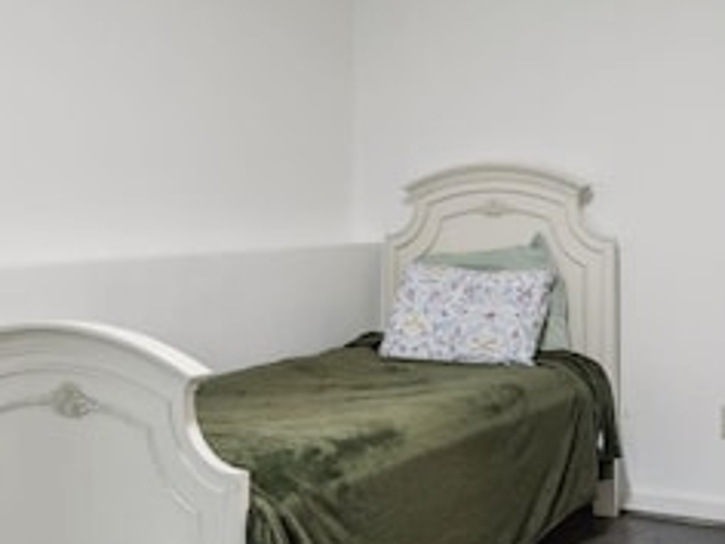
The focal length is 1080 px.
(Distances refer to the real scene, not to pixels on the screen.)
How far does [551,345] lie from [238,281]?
3.70 ft

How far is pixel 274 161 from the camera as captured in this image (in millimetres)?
4219

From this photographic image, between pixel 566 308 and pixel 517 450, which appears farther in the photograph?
pixel 566 308

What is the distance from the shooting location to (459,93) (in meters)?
4.32

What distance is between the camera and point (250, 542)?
2.31 meters

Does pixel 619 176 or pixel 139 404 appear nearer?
pixel 139 404

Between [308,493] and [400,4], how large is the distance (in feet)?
8.48

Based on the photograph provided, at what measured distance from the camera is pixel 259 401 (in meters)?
3.21

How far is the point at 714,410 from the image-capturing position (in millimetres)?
3751

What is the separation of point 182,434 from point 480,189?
215 cm

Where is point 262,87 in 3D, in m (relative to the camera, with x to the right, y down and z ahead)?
(-0.36, -0.70, 4.16)

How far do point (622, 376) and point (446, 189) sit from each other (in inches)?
40.4

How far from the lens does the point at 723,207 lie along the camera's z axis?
3688 millimetres

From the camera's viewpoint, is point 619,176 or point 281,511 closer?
point 281,511

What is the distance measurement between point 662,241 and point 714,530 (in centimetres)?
104

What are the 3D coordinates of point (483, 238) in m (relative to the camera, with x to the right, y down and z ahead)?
(0.48, -0.13, 4.21)

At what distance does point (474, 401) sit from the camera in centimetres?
317

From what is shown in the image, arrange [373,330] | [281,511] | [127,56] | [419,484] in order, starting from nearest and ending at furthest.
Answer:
[281,511]
[419,484]
[127,56]
[373,330]

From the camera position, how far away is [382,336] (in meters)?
4.26

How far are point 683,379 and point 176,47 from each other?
6.96 ft

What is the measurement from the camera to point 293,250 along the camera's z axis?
162 inches

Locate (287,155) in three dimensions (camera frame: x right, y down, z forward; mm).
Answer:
(-274, -456, 4273)

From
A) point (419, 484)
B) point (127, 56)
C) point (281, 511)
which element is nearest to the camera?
point (281, 511)
